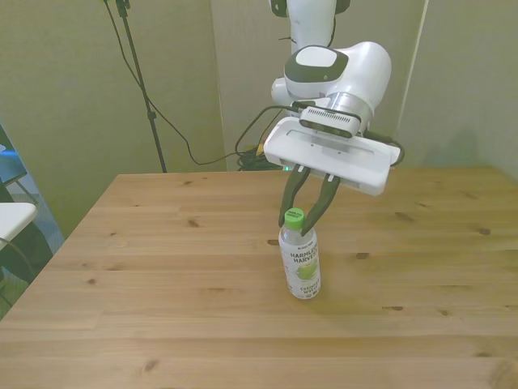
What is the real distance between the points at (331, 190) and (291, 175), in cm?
6.6
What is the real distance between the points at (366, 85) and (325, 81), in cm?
6.4
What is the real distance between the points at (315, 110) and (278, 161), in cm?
10.0
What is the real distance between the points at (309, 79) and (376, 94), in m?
0.111
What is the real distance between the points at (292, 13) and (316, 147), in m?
0.344
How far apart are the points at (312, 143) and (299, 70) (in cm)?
12.6
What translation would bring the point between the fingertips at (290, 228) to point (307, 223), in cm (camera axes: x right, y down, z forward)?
2.2, -0.9, -1.4
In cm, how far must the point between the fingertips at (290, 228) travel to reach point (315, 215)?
4.0
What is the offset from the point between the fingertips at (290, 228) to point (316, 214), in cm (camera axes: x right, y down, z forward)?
3.6, -2.1, -1.0
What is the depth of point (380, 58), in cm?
51.8
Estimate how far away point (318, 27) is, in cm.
65.9
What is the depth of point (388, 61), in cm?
52.9
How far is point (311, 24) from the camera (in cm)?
65.7
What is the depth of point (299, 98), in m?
0.562
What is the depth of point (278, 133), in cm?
52.5
